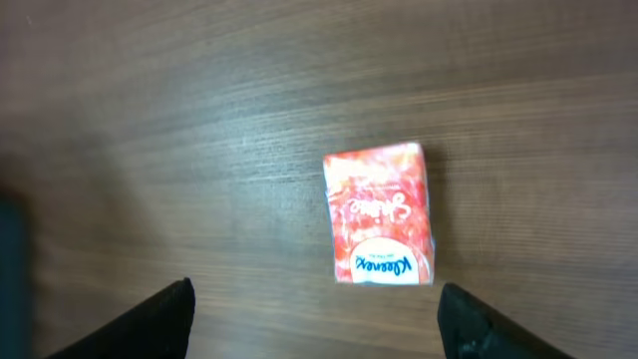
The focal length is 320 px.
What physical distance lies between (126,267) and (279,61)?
21.3 centimetres

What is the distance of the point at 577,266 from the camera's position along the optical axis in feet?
0.539

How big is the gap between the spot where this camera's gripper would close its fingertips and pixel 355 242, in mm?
85

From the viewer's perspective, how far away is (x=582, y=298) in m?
0.163

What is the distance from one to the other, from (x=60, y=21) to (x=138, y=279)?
0.261 m

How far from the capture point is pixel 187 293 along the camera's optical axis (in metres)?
0.091

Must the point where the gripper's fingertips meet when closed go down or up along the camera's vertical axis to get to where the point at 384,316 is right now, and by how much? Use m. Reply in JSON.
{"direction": "down", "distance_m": 0.050}

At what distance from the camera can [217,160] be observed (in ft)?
0.796

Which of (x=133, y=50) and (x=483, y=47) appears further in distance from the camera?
(x=133, y=50)

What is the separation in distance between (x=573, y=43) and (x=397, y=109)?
95 mm

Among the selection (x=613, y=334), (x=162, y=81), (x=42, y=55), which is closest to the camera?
(x=613, y=334)

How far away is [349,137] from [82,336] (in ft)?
0.982

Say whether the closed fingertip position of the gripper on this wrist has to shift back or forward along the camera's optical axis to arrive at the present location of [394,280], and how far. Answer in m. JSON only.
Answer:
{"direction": "forward", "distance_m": 0.077}

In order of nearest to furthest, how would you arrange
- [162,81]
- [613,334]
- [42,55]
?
[613,334] < [162,81] < [42,55]

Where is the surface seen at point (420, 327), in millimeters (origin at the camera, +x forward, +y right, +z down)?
(190, 62, 88)

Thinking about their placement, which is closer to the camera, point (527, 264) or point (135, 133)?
point (527, 264)

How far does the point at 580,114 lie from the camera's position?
16.6cm

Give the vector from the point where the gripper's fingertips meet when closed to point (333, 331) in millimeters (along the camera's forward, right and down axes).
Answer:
(113, 11, 64)

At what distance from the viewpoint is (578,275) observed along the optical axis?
164 millimetres

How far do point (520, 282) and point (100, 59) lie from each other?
1.205 ft

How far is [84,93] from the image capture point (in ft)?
0.974

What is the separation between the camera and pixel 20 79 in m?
0.331

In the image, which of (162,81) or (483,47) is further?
(162,81)

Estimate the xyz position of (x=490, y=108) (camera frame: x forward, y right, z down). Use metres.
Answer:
(0.180, 0.098, -0.039)

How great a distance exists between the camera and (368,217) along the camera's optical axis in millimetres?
174

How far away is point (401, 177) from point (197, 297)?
7.11 inches

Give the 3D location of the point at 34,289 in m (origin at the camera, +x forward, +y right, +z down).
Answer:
(0.314, -0.276, 0.109)
